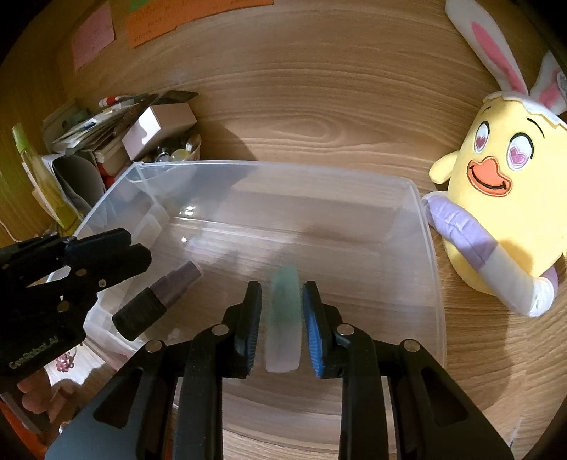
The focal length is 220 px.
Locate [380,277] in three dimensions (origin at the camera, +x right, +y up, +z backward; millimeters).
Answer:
(85, -36, -167)

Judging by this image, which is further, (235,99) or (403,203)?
(235,99)

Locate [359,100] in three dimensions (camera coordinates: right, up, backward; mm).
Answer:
(82, 138, -184)

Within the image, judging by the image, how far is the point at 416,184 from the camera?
0.231m

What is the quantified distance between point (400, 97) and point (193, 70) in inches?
9.25

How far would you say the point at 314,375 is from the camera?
125mm

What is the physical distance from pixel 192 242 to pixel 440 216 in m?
0.222

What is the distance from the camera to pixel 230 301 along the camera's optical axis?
16.7 centimetres

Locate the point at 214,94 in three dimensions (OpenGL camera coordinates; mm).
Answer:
(-78, 169, -215)

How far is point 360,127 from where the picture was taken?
0.206 metres

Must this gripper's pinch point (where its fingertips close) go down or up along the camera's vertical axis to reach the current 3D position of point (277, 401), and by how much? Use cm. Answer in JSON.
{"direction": "down", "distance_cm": 7.5}

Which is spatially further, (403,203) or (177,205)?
(177,205)

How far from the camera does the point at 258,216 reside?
0.199m

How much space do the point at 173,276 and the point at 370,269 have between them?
6.39 inches

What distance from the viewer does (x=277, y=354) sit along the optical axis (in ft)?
0.313

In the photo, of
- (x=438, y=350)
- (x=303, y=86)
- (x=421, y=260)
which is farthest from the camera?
(x=303, y=86)

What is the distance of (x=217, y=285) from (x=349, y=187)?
132 mm

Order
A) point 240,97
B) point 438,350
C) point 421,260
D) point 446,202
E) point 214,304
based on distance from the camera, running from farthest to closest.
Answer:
point 240,97, point 214,304, point 446,202, point 421,260, point 438,350

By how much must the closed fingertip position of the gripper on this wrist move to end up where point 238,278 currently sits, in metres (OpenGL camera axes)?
(-0.036, 0.000, -0.052)

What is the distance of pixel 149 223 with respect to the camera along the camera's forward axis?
20.9 centimetres

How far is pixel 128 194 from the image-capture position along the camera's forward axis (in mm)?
178

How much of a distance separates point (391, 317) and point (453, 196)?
0.113m

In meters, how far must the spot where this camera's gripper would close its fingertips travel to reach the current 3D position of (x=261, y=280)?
0.051

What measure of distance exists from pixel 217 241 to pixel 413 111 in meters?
0.244

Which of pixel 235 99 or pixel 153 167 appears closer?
pixel 153 167

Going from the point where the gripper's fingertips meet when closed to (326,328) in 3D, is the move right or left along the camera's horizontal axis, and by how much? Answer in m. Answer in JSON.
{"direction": "right", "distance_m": 0.017}

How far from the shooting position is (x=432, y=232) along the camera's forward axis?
193 millimetres
